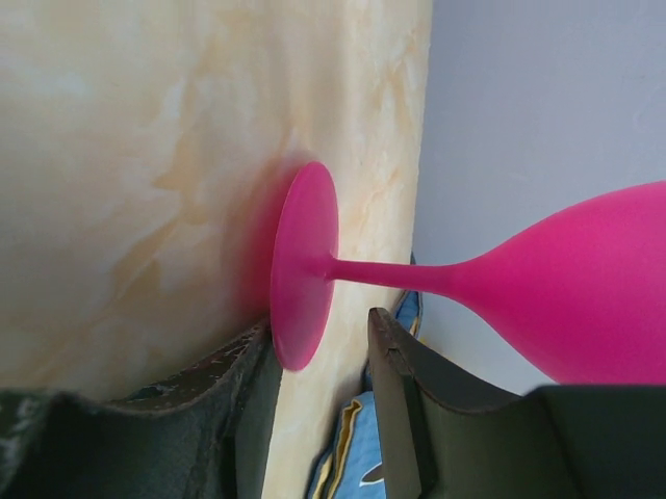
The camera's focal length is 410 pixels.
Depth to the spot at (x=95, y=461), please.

The camera is 3.7 cm from the spot at (x=95, y=461).

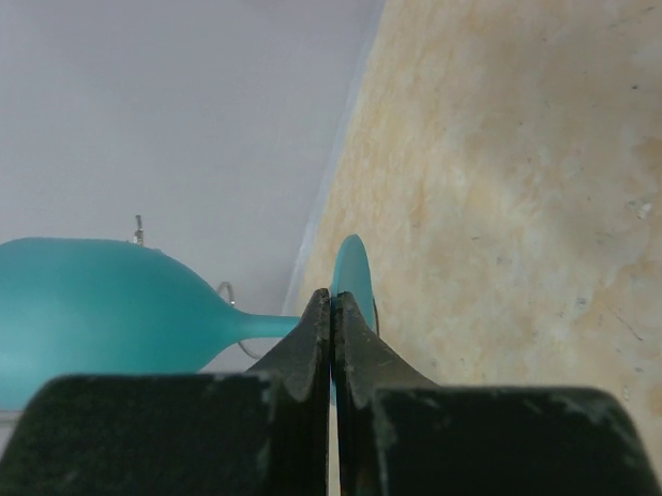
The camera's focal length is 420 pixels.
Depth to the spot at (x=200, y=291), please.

The camera is 18.4 cm from the spot at (x=200, y=291).

